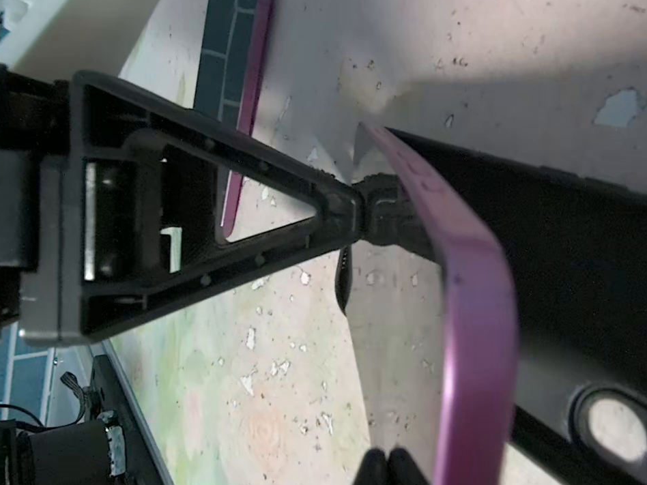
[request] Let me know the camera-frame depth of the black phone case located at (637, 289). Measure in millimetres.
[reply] Depth: 103 millimeters.
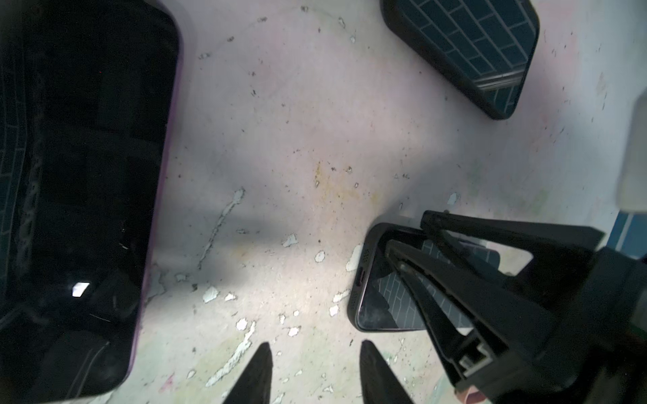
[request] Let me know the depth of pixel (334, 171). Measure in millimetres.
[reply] Depth: 135 millimeters.
